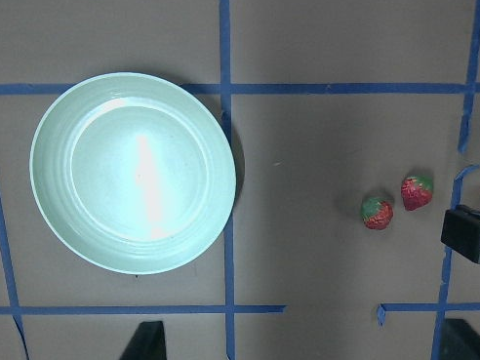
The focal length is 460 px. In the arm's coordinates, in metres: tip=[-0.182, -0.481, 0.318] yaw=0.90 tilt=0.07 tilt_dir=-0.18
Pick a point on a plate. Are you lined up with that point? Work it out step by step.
Plate: pixel (134, 181)
Going straight down, the gripper lands at: (275, 174)
Gap right in the picture ≈ -0.144 m
Gap up in the picture ≈ -0.003 m
Picture right, in the arm's axes = (cos(yaw), sin(yaw)) = (cos(0.90), sin(0.90)) = (0.622, 0.783)
Picture up, in the arm's axes = (-sin(yaw), cos(yaw)) = (-0.783, 0.622)
Move = gap right × picture right + gap up × picture up = -0.144 × (0.622, 0.783) + (-0.003) × (-0.783, 0.622) = (-0.087, -0.115) m
New position = tip + move = (-0.182, -0.481) + (-0.087, -0.115) = (-0.269, -0.596) m
Length of the move = √((-0.087)² + (-0.115)²) = 0.144 m
Lined up (within 0.02 m)? 0.144 ≥ 0.02, so no
